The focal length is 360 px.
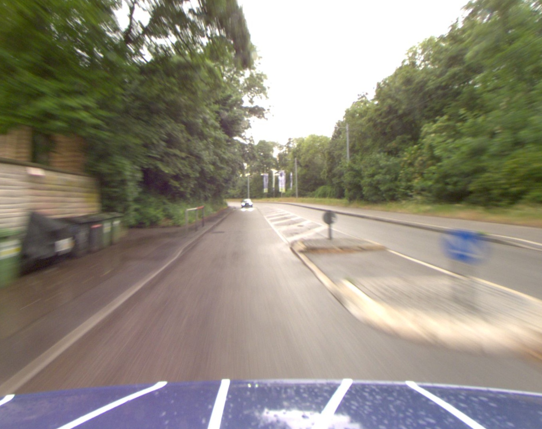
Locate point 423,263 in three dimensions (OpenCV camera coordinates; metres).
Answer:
(3.66, 1.18, 9.52)

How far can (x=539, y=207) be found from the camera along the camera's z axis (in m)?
17.5

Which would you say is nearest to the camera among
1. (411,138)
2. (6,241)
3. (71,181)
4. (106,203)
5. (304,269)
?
(6,241)

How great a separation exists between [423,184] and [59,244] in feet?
73.2

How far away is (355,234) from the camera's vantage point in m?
16.3

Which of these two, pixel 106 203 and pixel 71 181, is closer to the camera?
pixel 71 181

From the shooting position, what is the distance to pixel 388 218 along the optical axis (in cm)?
2341

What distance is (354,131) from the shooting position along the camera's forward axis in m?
45.8

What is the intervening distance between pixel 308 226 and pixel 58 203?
14249 mm

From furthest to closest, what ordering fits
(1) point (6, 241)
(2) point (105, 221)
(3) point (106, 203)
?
1. (3) point (106, 203)
2. (2) point (105, 221)
3. (1) point (6, 241)

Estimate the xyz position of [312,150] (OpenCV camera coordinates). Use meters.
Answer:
(7.99, -13.29, 76.17)

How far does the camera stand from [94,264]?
891cm

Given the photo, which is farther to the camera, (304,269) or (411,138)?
(411,138)

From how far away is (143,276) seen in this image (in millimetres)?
7597

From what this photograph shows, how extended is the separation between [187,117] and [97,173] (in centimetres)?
1174

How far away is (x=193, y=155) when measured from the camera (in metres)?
23.4

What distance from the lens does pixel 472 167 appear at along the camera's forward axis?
19.5 m

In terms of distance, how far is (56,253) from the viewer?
282 inches

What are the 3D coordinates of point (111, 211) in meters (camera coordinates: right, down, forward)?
(-5.97, -0.09, 12.65)

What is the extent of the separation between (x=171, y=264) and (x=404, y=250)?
22.9 feet

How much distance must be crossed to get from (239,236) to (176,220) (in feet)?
14.2

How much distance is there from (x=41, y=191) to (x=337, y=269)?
7.22m

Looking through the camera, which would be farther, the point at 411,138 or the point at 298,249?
the point at 411,138
